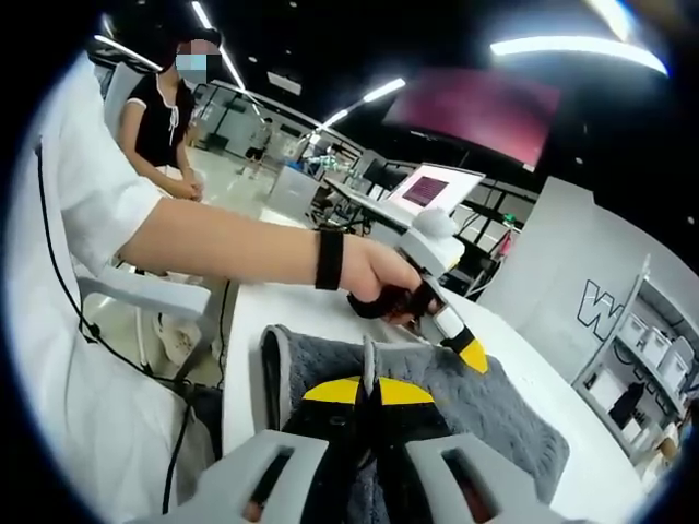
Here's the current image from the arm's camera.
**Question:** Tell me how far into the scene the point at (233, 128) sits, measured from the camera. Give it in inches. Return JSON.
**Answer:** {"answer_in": 170.0}

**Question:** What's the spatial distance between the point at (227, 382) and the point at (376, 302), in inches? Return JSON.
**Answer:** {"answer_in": 6.8}

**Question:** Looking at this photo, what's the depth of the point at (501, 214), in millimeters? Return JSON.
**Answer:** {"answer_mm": 3310}

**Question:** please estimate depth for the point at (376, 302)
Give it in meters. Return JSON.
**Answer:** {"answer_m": 0.252}

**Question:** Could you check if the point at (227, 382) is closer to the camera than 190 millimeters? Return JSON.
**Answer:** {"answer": true}

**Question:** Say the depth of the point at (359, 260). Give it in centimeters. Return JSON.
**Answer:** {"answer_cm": 22.4}

